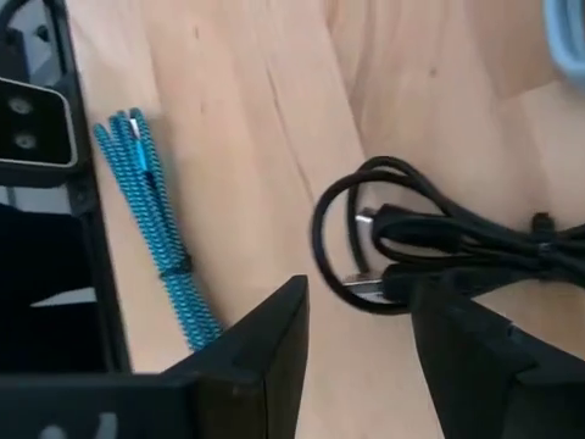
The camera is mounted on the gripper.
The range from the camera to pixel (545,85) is 11 centimetres.
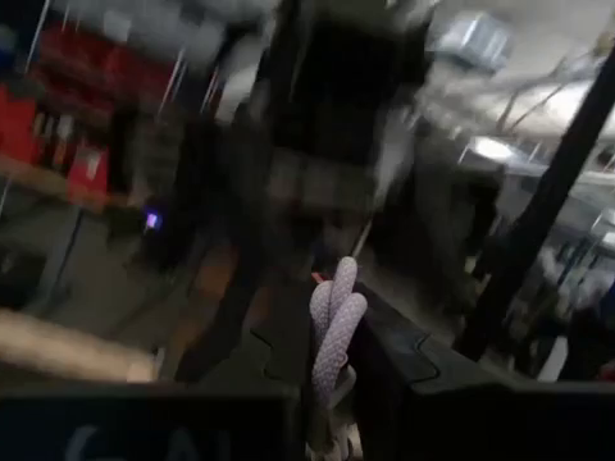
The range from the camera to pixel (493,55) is 360 centimetres.
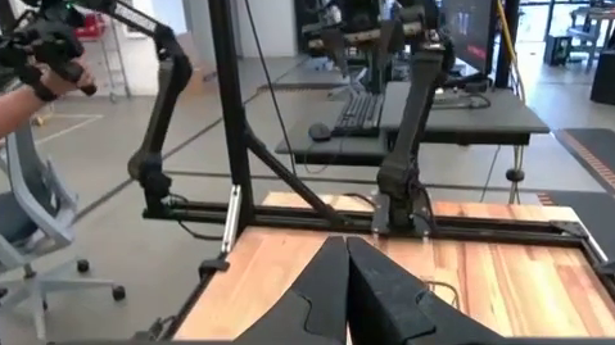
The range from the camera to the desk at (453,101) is 138 centimetres.
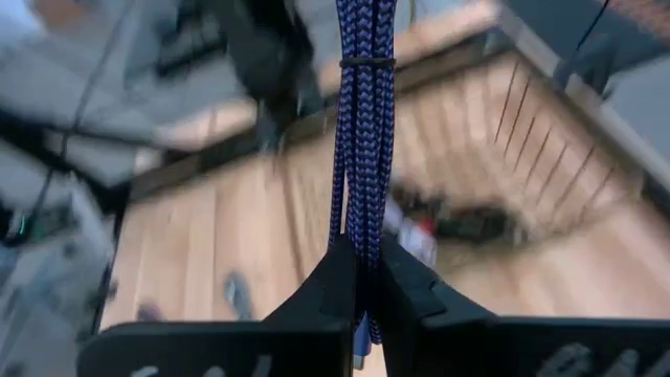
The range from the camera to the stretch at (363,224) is 9 centimetres.
